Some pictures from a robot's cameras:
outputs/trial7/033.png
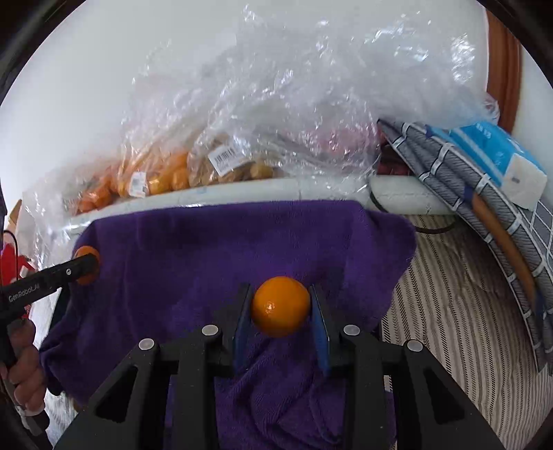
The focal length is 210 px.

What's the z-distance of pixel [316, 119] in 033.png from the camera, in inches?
6.9
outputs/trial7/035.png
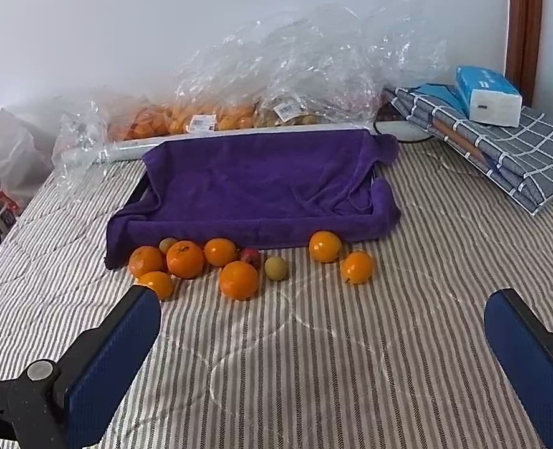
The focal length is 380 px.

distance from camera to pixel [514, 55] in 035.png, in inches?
24.5
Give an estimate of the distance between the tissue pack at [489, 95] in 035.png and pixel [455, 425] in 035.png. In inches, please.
18.5
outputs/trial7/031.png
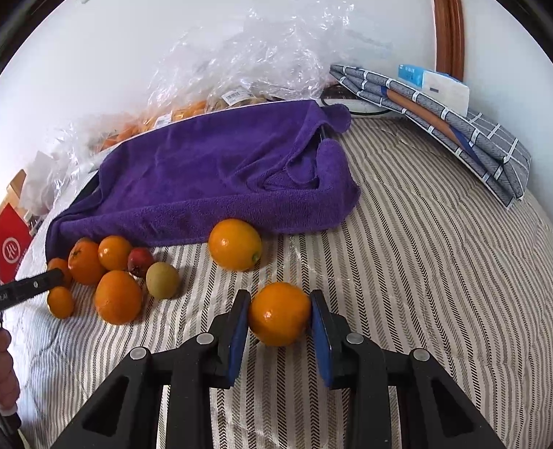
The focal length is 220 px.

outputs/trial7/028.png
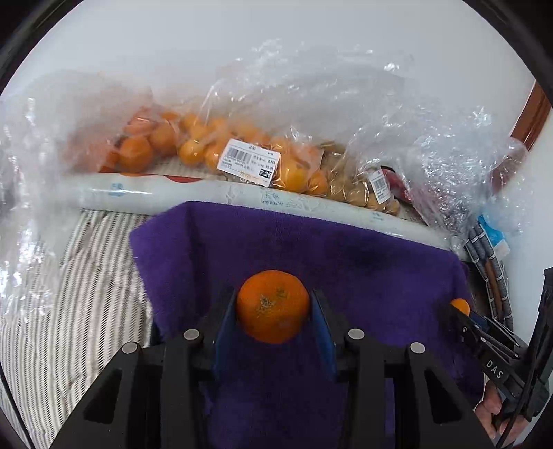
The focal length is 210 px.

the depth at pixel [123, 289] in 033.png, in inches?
6.5
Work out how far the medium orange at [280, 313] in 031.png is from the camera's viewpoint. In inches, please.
3.7
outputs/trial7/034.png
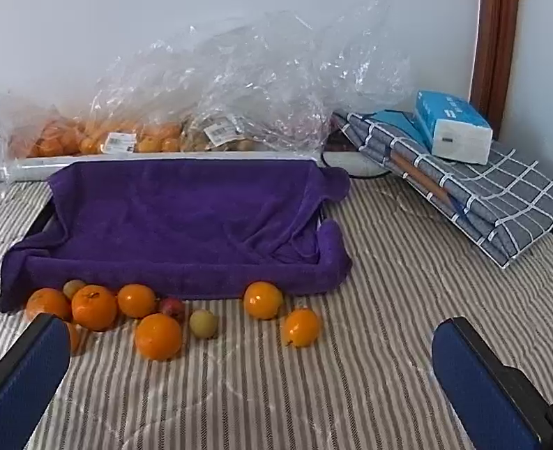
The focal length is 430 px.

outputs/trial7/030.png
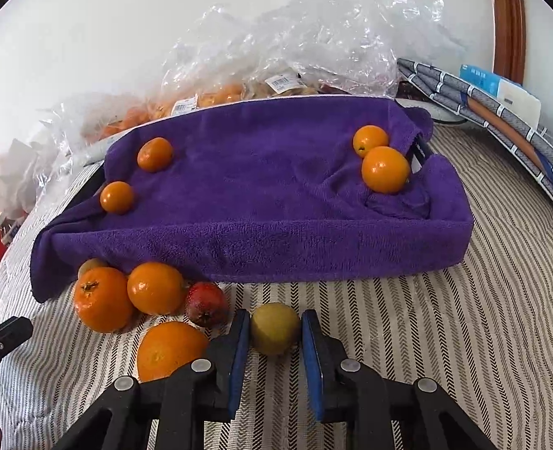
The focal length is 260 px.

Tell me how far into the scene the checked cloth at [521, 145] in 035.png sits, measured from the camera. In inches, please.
19.0
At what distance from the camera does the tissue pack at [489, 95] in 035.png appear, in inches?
19.5
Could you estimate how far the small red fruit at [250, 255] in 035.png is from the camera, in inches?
16.2
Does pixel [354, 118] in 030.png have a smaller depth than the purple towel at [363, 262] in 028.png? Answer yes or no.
no
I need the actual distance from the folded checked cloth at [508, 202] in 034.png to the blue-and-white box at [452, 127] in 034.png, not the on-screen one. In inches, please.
5.0
